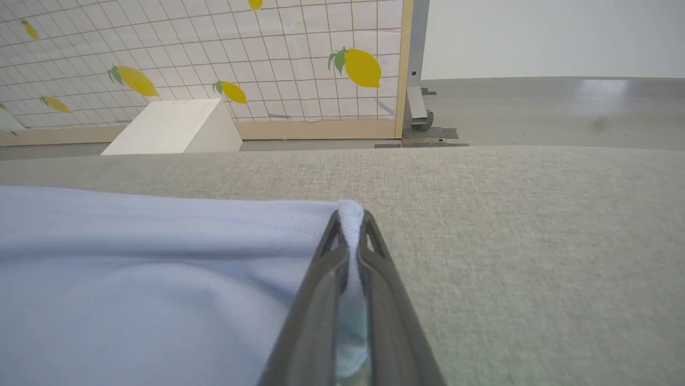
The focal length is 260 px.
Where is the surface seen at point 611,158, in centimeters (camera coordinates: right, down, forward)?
(18.8, -2.3, 17.9)

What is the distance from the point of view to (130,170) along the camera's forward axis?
0.678 ft

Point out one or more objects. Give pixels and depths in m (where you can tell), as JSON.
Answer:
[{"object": "lemon-patterned grid panel", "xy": [214, 59], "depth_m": 0.619}, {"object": "garment", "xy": [150, 268]}, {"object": "white block", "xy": [171, 128], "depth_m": 0.631}]

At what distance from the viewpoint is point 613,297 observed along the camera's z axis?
111 millimetres

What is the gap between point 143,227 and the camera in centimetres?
15.7

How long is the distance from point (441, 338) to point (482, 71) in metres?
0.841

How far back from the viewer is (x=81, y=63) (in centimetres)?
65.0

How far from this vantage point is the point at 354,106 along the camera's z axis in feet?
2.227

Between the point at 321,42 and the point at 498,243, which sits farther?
the point at 321,42

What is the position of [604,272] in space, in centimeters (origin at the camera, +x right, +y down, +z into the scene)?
(12.2, 3.7, 11.9)

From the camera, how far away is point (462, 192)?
0.160 meters

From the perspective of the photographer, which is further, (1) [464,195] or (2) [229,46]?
(2) [229,46]

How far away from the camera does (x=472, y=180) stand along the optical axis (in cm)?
16.8

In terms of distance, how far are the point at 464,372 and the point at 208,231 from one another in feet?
0.454

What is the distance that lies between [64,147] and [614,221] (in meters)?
1.380

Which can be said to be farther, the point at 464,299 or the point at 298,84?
the point at 298,84

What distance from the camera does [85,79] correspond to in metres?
0.688

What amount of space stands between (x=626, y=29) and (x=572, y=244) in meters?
0.892
